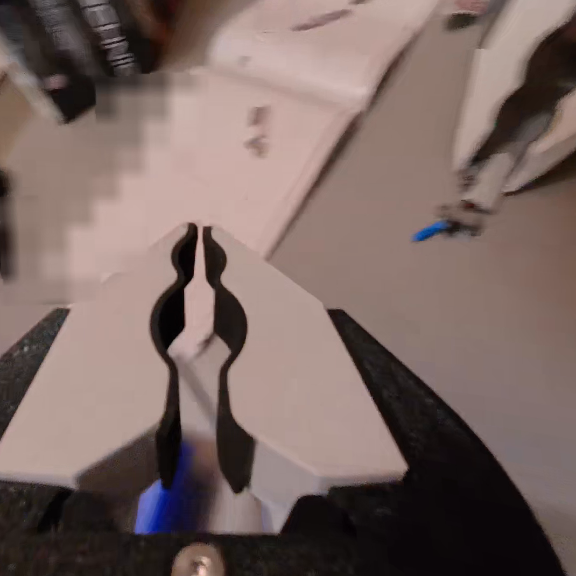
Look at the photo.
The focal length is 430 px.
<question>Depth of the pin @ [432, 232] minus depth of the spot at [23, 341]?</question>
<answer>approx. 0.186 meters</answer>
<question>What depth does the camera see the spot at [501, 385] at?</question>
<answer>approx. 0.235 meters</answer>
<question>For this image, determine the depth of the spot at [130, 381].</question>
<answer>approx. 0.076 meters</answer>
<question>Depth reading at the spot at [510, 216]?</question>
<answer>approx. 0.270 meters</answer>
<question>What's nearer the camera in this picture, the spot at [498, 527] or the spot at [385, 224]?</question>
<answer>the spot at [498, 527]</answer>
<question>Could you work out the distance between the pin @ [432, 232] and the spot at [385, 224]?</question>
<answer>approx. 0.025 meters</answer>
